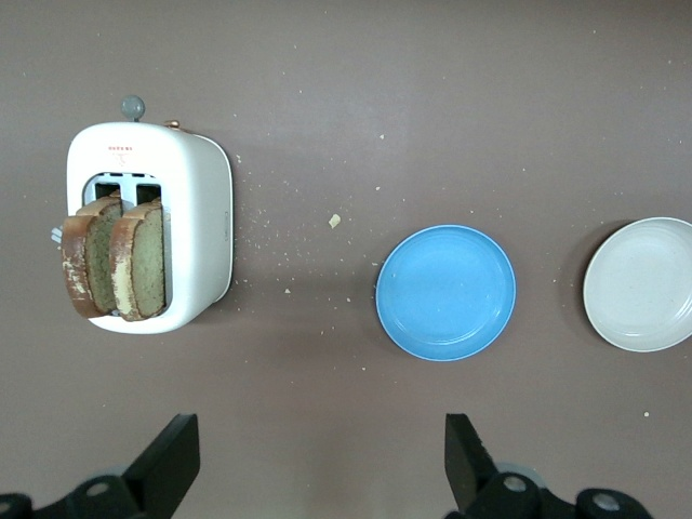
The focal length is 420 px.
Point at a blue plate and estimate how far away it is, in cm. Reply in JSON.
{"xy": [446, 294], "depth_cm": 60.9}
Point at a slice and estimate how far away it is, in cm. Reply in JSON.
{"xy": [84, 243], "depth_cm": 36.6}
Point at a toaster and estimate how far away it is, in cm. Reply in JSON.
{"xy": [167, 162], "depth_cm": 41.9}
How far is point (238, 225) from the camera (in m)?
0.589
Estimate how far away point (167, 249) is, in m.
0.434
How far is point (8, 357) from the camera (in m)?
0.618
